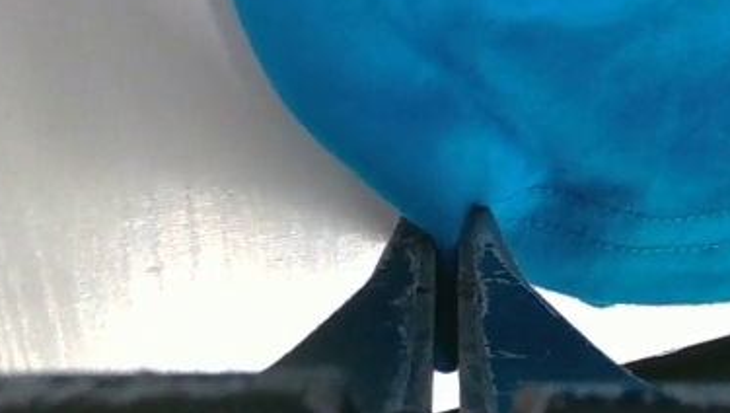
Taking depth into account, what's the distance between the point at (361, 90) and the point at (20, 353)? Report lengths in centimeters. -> Around 7.0 cm
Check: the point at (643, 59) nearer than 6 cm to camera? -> No
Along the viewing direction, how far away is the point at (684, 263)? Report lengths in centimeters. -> Around 16.9 cm
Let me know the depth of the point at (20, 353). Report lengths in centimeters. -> Around 14.5 cm
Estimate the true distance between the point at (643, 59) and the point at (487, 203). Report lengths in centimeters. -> Around 3.8 cm
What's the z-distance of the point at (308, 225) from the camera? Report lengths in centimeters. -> Around 14.7 cm
